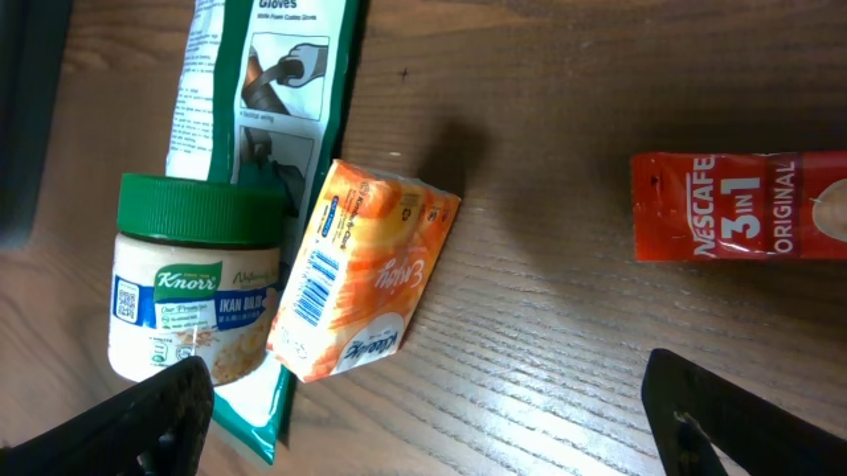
Determine whether the gripper lies to the right or left of the Knorr jar in image coordinates.
right

Which side should the gripper move toward to increase its distance from the small orange tissue pack?
right

So the gripper's too far from the small orange tissue pack — which way should it move in the image, up or down?
up

